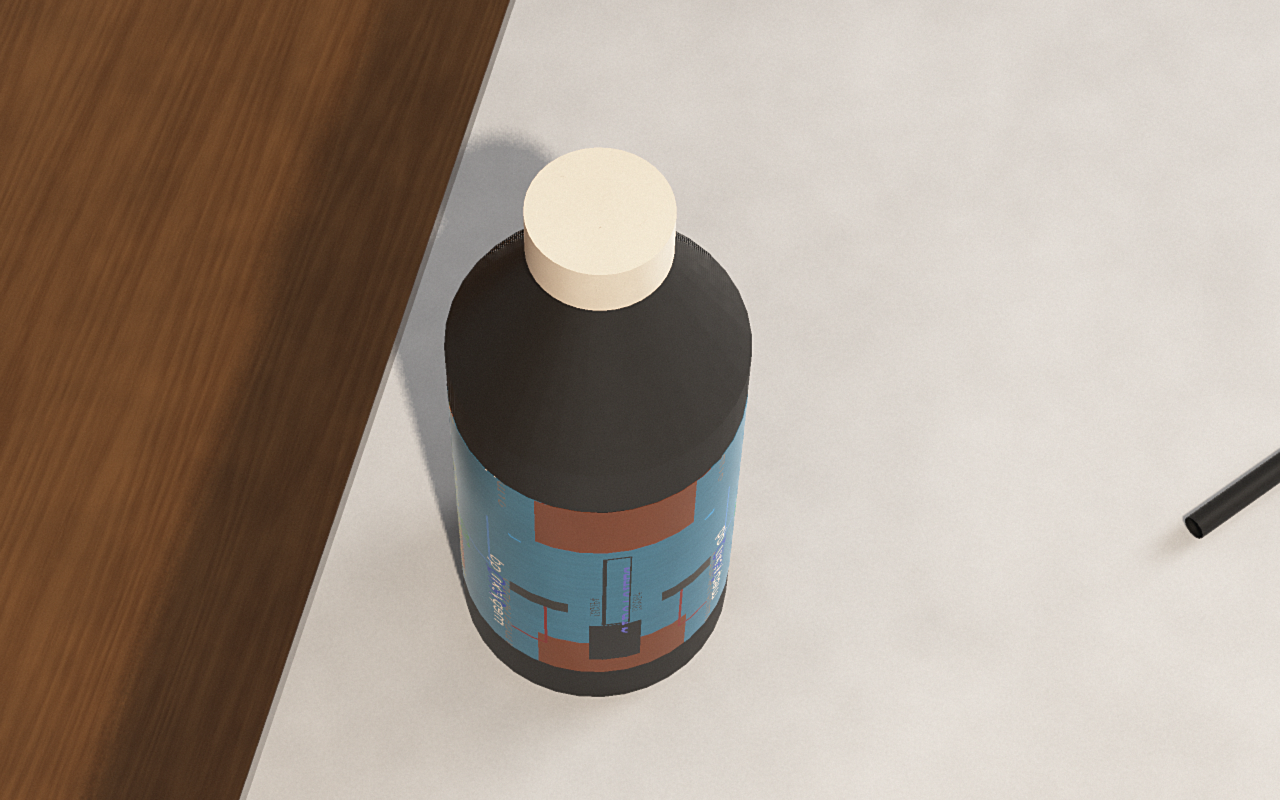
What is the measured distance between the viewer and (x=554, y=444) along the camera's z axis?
553 mm

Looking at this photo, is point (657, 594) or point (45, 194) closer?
point (657, 594)

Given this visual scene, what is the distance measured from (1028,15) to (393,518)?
0.234 metres

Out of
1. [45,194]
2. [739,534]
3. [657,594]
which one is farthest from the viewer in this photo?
[45,194]

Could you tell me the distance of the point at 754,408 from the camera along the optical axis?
2.276ft

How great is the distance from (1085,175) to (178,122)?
83.7 cm

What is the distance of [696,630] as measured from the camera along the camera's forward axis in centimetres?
64.5

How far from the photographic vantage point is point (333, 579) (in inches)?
26.26

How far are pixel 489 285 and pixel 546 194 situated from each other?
0.117ft

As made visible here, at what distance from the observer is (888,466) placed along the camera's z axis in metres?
0.686

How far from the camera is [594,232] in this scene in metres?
0.526

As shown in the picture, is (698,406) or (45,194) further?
(45,194)

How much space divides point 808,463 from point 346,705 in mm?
132

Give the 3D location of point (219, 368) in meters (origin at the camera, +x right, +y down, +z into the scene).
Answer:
(-0.218, -0.016, 1.399)

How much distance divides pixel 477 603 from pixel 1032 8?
247 mm

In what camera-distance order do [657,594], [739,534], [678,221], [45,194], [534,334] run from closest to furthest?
1. [534,334]
2. [657,594]
3. [739,534]
4. [678,221]
5. [45,194]

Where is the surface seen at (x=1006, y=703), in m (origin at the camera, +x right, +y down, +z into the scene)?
(0.089, 0.073, 0.654)

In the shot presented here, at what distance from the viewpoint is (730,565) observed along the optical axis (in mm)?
671

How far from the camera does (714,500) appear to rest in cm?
59.1

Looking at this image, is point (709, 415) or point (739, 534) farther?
point (739, 534)

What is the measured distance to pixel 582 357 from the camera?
1.778 feet

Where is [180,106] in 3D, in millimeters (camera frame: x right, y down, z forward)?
(-252, -161, 1482)

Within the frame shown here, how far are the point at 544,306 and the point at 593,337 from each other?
0.012m
